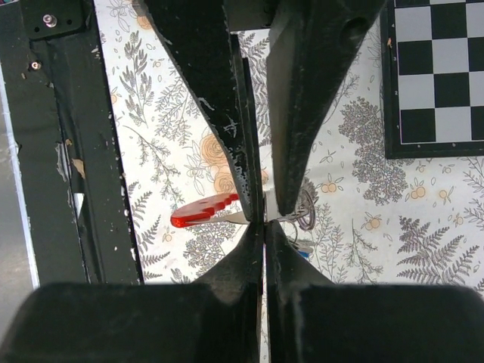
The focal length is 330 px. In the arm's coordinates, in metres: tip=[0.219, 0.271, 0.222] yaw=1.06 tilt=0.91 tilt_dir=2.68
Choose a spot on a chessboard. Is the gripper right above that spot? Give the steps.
Chessboard: at (483, 62)
Spot straight below the gripper: (280, 207)
Error right in the image: about 0.211 m
Error up in the image: about 0.148 m
Image right, in the arm's axes = (cos(yaw), sin(yaw)) = (cos(1.06), sin(1.06)) = (0.489, 0.872)
Image up, in the arm's axes = (-sin(yaw), cos(yaw)) = (-0.872, 0.489)
Move = error right * image right + error up * image up = 0.211 * (0.489, 0.872) + 0.148 * (-0.872, 0.489) = (-0.026, 0.256) m
Goal = tip + move = (0.219, 0.271) + (-0.026, 0.256) = (0.193, 0.527) m
Length of the move = sqrt((-0.026)^2 + 0.256^2) = 0.257 m
Lined up (within 0.02 m)? 0.257 >= 0.02, so no
